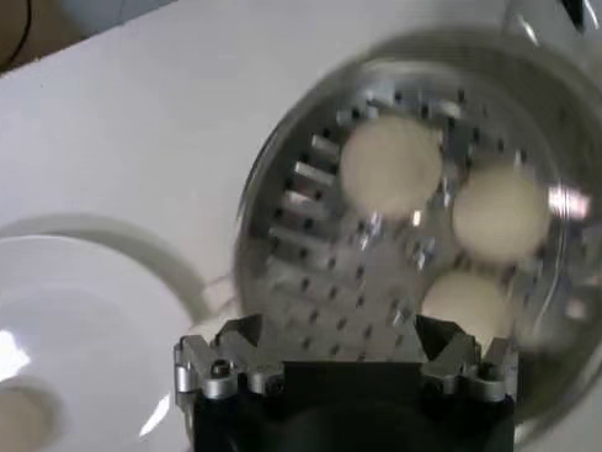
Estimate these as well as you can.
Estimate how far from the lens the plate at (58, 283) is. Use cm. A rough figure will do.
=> 43 centimeters
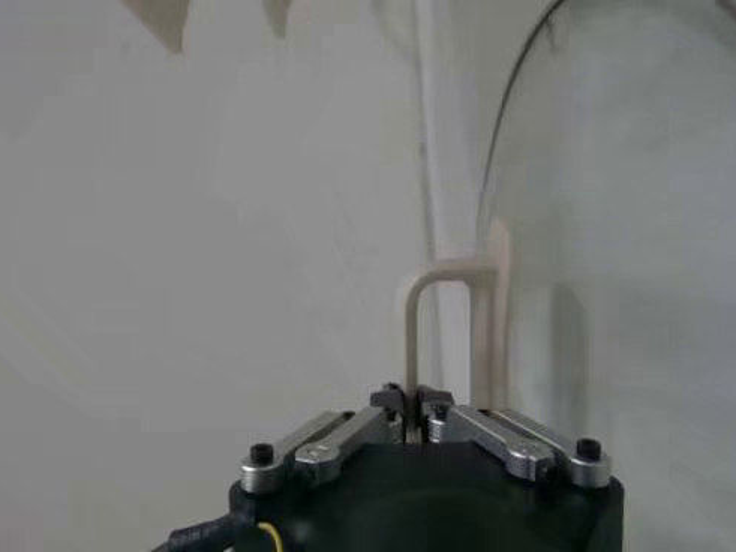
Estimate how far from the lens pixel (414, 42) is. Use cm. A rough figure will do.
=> 55 centimeters
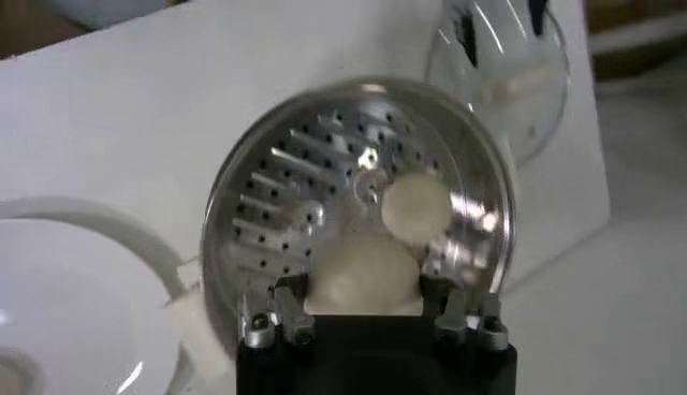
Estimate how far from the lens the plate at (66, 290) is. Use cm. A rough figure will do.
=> 41 centimeters
